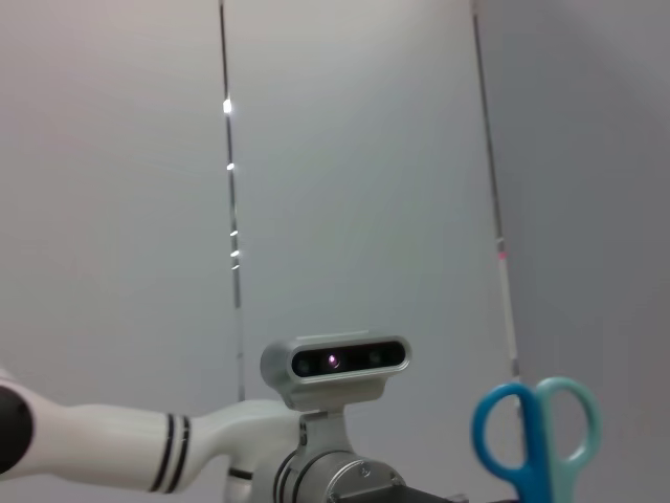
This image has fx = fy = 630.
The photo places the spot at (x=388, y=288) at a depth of 92.2 cm.
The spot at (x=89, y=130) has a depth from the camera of 87.4 cm.
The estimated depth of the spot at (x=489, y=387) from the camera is 92.7 cm.
